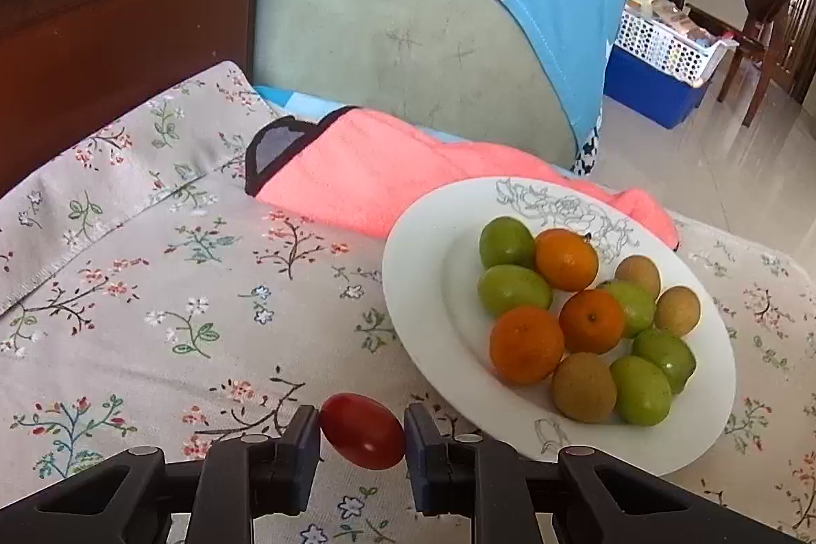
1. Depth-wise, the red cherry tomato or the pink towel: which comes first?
the red cherry tomato
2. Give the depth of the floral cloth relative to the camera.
21.1 cm
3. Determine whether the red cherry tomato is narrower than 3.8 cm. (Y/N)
Y
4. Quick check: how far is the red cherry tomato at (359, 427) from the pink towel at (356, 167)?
20.1 cm
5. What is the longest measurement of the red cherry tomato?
2.6 cm
